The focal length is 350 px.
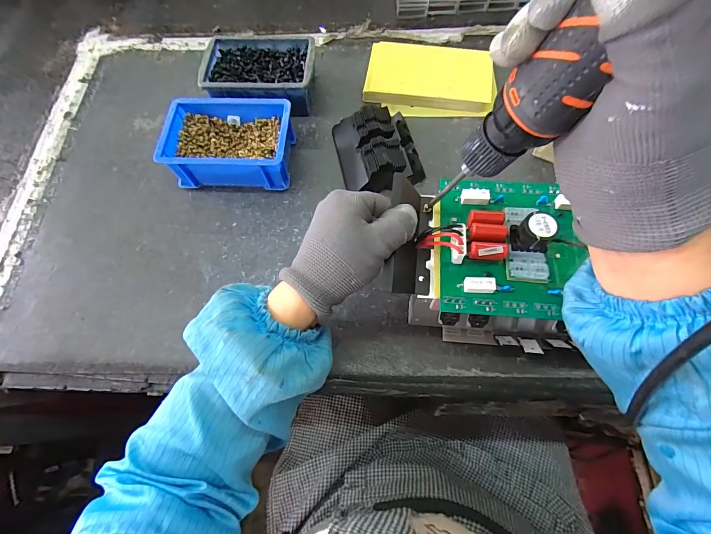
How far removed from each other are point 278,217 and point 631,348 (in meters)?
0.352

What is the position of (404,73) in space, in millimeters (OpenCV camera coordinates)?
(69, -270, 486)

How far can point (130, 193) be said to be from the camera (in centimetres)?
43.6

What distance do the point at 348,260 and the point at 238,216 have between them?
225 mm

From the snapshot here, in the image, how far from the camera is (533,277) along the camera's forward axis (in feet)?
0.887

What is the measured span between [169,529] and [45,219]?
1.303ft

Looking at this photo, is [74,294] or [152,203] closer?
[74,294]

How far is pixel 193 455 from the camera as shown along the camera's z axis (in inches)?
9.76

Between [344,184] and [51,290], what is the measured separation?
350 mm

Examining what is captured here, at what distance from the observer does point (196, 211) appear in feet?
1.390

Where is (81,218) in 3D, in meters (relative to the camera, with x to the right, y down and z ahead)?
(-0.328, -0.058, 0.416)

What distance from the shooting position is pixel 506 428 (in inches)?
20.36

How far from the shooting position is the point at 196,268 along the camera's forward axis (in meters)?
0.391

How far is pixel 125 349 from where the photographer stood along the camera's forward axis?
1.167 ft

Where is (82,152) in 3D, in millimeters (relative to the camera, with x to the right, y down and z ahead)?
(-361, -151, 460)

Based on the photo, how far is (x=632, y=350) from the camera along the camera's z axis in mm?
175

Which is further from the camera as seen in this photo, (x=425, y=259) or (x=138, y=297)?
(x=138, y=297)

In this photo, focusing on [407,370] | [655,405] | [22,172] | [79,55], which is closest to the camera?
[655,405]

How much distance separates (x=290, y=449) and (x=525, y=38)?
1.672ft

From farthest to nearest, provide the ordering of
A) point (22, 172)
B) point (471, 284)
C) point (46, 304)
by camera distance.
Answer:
1. point (22, 172)
2. point (46, 304)
3. point (471, 284)

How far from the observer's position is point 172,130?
418 mm

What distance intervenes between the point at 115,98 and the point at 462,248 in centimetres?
54.4

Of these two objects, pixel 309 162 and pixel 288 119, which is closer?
pixel 288 119
